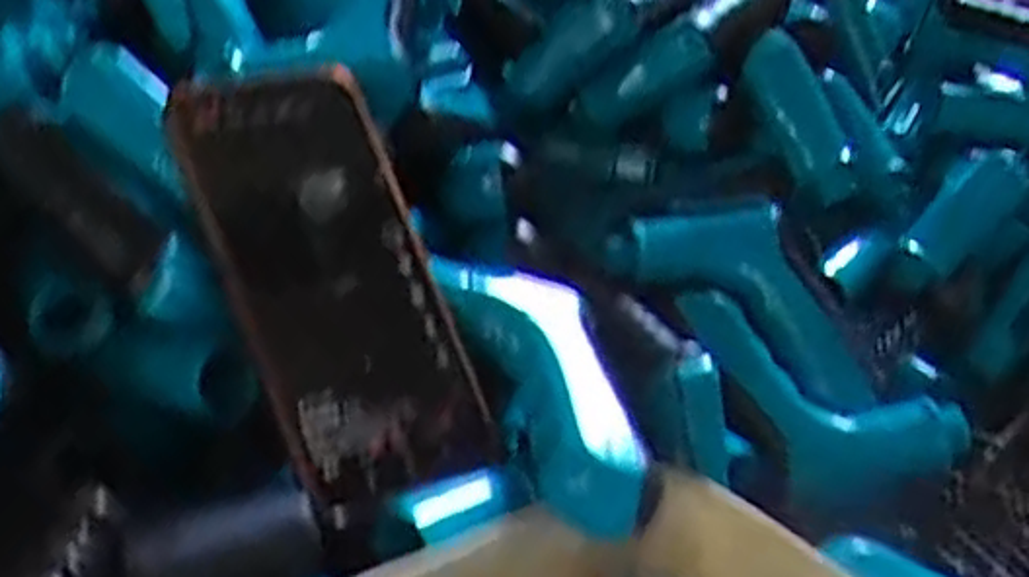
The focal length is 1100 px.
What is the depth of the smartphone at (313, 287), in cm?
39.4
